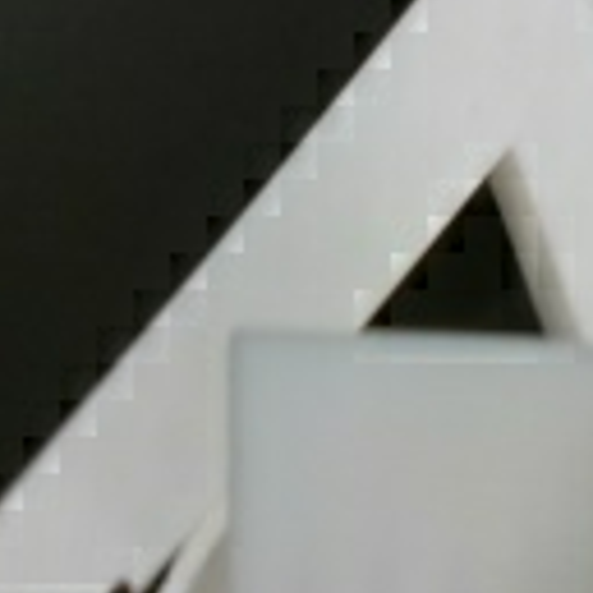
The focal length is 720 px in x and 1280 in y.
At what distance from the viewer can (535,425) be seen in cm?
8.8

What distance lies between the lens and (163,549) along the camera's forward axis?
0.128m

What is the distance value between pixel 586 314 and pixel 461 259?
0.032 meters

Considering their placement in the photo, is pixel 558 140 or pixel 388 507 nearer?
pixel 388 507

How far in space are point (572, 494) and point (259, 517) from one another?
0.039m

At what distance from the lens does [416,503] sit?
89 mm

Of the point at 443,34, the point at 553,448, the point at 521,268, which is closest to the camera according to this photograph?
the point at 553,448

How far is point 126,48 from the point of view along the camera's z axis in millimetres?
152

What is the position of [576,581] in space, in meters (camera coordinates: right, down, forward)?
(0.035, 0.020, 0.089)

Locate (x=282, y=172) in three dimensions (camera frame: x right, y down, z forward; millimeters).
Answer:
(-2, -12, 122)

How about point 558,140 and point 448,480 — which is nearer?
point 448,480

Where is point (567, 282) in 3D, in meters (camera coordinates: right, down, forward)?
(0.047, -0.001, 0.123)

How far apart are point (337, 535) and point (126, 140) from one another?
0.271 feet

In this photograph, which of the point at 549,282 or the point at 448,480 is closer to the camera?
the point at 448,480

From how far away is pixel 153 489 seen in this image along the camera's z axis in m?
0.127

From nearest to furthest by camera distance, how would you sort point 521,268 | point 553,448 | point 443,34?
point 553,448 < point 443,34 < point 521,268

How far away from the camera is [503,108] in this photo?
0.121 metres

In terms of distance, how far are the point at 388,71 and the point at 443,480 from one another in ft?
0.153

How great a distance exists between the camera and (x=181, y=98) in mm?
152

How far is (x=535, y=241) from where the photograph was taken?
0.131 meters

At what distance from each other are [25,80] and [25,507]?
0.052 meters

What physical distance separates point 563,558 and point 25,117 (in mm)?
116

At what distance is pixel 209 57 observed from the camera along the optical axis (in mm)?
151
